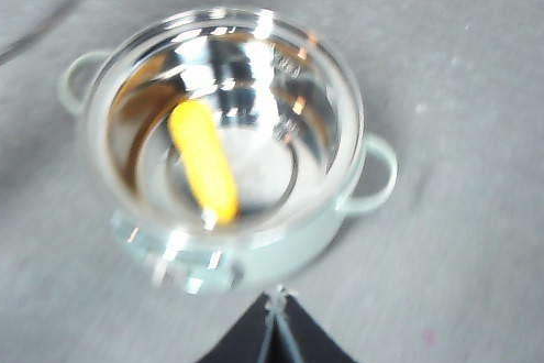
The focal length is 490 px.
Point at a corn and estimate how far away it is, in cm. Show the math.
Position in the image: (204, 163)
Edge pixels: (183, 170), (226, 155)
Size in pixels = √((226 − 183)² + (170 − 155)²) = 46 px
True size ≈ 4.3 cm
Distance = focal length × true size ÷ size in pixels = 490 × 4.3 ÷ 46 = 45.8 cm
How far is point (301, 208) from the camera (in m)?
0.394
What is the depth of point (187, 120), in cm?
45.6
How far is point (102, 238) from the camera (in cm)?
52.0
